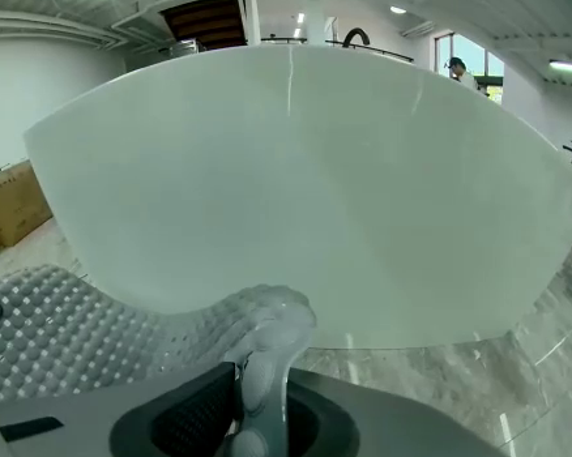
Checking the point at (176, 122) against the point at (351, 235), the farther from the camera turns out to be the point at (351, 235).
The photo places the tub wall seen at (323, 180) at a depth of 25.0 centimeters.
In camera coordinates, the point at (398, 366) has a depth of 41.5 centimeters.
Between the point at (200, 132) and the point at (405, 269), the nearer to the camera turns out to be the point at (200, 132).
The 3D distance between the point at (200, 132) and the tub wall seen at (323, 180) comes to 15.8 centimeters.
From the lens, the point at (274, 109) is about 20.7 centimeters away.
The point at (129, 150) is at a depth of 21.0 centimeters.
